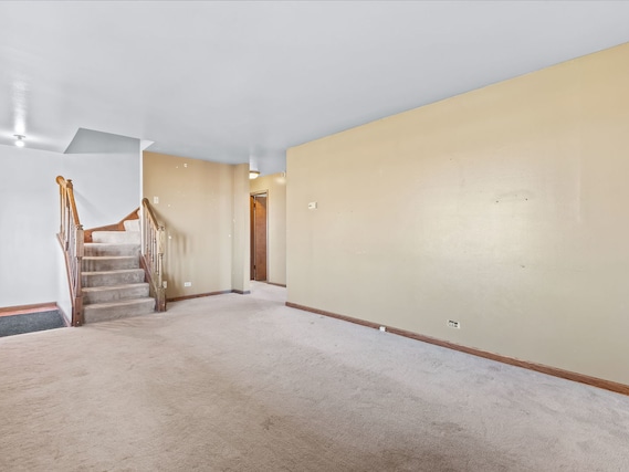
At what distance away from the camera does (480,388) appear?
2591 mm

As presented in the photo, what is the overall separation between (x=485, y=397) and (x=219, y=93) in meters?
3.53

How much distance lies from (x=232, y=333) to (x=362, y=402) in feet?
6.73

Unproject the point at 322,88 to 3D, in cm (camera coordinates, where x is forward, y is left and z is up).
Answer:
(327, -8, 145)

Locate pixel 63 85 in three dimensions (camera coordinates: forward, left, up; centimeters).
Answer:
(311, 239, 143)

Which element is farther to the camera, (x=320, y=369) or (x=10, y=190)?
(x=10, y=190)

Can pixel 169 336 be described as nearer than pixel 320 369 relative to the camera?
No

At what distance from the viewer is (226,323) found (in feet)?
14.3

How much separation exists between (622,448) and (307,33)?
127 inches

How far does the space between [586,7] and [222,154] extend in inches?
196

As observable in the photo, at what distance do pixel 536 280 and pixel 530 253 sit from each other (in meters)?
0.24

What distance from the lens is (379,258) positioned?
419 cm

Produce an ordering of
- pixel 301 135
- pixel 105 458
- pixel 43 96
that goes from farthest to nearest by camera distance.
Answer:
1. pixel 301 135
2. pixel 43 96
3. pixel 105 458

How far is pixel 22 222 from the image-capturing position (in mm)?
5342

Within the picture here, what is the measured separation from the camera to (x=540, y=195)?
9.68 feet

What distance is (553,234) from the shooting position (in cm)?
289

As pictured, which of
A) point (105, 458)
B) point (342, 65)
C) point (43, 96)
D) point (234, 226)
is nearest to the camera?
point (105, 458)

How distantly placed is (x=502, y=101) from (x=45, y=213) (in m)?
6.80

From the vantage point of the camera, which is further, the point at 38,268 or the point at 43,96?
the point at 38,268

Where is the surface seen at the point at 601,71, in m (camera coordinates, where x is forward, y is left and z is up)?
(2.65, -2.26, 1.30)

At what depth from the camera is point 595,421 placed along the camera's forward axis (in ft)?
7.06

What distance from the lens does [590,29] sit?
2.36 meters

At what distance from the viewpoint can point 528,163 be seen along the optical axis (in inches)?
118
